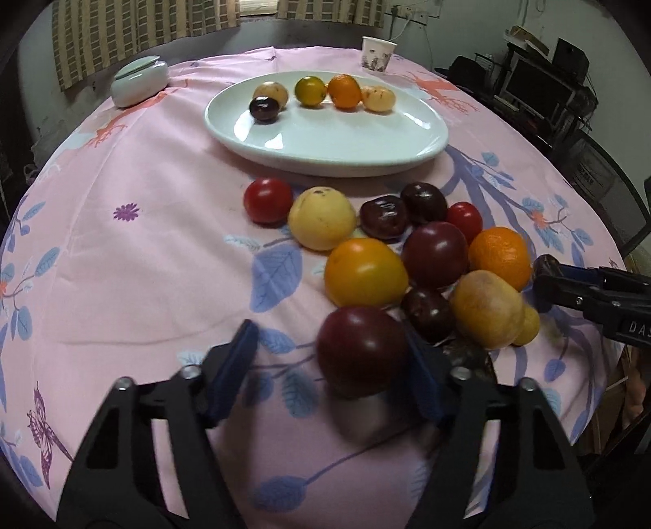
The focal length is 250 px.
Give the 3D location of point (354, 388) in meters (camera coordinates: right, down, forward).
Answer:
(0.011, 0.050, 0.086)

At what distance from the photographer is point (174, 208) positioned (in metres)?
0.16

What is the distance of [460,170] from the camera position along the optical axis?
22.7 centimetres

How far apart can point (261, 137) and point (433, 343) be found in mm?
223

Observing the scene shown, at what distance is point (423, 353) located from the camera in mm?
84

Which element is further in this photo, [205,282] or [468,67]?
[468,67]

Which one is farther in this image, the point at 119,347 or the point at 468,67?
the point at 468,67

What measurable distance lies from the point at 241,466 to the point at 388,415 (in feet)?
0.24

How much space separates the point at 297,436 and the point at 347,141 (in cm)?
23.7

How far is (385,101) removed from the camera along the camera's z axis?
0.829 feet

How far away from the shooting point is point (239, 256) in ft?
0.47

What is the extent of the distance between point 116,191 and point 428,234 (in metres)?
0.26

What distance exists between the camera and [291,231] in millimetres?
143

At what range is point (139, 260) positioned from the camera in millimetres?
135

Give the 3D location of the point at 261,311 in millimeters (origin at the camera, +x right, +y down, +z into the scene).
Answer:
(-33, 27, 126)

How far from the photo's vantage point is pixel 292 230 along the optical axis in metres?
0.14

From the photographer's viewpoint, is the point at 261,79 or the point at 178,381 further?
the point at 261,79
